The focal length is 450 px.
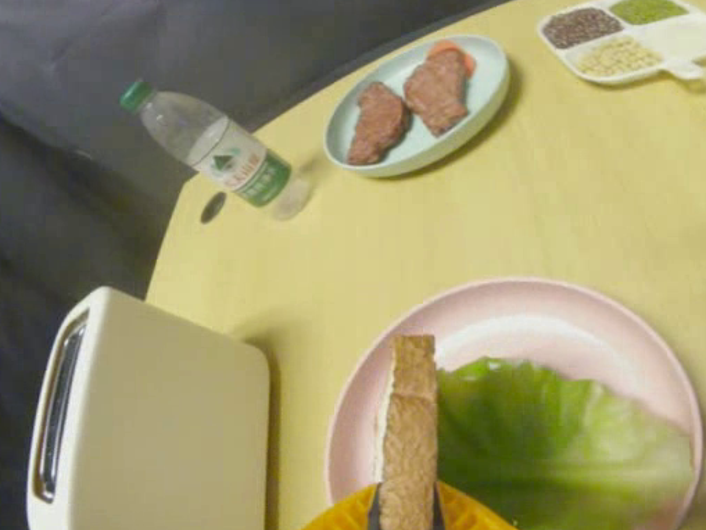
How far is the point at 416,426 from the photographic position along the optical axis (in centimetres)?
12.7

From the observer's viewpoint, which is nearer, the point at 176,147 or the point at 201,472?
the point at 201,472

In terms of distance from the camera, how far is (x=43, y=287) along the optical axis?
2.157 ft

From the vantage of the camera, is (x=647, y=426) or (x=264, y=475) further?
(x=264, y=475)

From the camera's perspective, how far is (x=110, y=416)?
232mm

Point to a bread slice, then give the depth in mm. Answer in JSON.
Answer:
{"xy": [409, 439], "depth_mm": 124}

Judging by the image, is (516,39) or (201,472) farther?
(516,39)

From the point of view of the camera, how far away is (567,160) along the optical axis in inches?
12.02

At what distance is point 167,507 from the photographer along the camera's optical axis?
0.765ft

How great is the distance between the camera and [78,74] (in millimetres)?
622

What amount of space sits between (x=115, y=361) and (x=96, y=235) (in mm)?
624

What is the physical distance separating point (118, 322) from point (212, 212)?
1.285ft

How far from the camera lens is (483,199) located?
33.6 cm

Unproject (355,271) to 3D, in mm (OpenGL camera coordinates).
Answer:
(2, -6, -378)

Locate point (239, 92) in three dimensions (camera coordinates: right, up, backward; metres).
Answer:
(-0.200, 0.338, -0.710)

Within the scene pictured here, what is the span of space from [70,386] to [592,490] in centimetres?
31.4

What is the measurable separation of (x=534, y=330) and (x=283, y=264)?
274 millimetres

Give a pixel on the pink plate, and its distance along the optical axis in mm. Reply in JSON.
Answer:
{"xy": [540, 328], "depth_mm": 238}

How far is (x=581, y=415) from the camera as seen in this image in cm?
18.0
